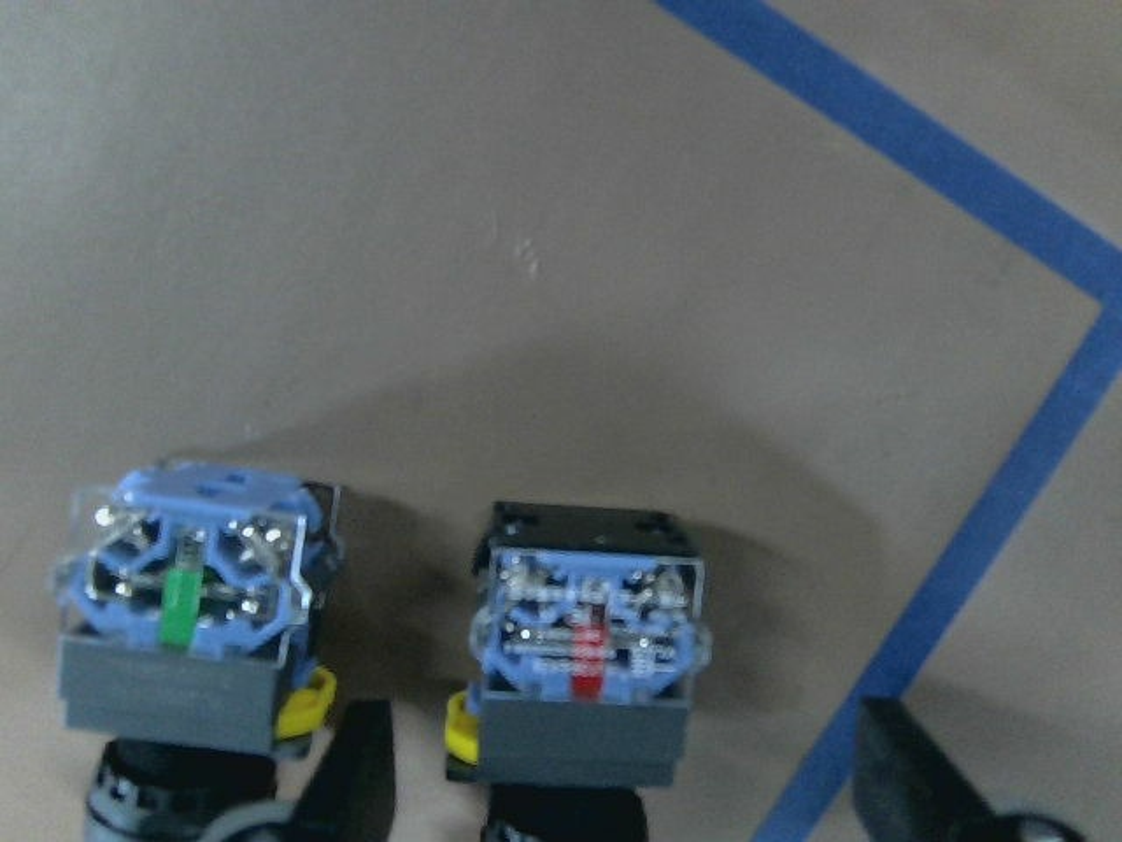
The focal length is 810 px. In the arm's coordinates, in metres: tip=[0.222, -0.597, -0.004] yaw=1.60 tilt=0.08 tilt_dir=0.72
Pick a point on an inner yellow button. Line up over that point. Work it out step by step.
Inner yellow button: pixel (463, 732)
Spot straight below the gripper: (628, 715)
Gap right in the image ≈ -0.030 m
Gap up in the image ≈ 0.014 m (as if seen from straight overhead; perspective puts the point's pixel below the landing spot)
Image right, in the arm's axes = (cos(yaw), sin(yaw)) = (cos(1.60), sin(1.60)) = (-0.029, 1.000)
Image up, in the arm's axes = (-sin(yaw), cos(yaw)) = (-1.000, -0.029)
Move = gap right · image right + gap up · image up = -0.030 · (-0.029, 1.000) + 0.014 · (-1.000, -0.029) = (-0.013, -0.030) m
Goal = tip + move = (0.222, -0.597) + (-0.013, -0.030) = (0.209, -0.627) m
Length of the move = √((-0.013)² + (-0.030)²) = 0.033 m
Lined up to begin with (within 0.02 m)? 0.033 ≥ 0.02, so no
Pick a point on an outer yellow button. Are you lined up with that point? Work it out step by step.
Outer yellow button: pixel (305, 706)
Spot straight below the gripper: (628, 715)
Gap right in the image ≈ -0.055 m
Gap up in the image ≈ 0.018 m
Image right, in the arm's axes = (cos(yaw), sin(yaw)) = (cos(1.60), sin(1.60)) = (-0.029, 1.000)
Image up, in the arm's axes = (-sin(yaw), cos(yaw)) = (-1.000, -0.029)
Move = gap right · image right + gap up · image up = -0.055 · (-0.029, 1.000) + 0.018 · (-1.000, -0.029) = (-0.016, -0.056) m
Goal = tip + move = (0.222, -0.597) + (-0.016, -0.056) = (0.206, -0.653) m
Length of the move = √((-0.016)² + (-0.056)²) = 0.058 m
Lined up (within 0.02 m)? 0.058 ≥ 0.02, so no
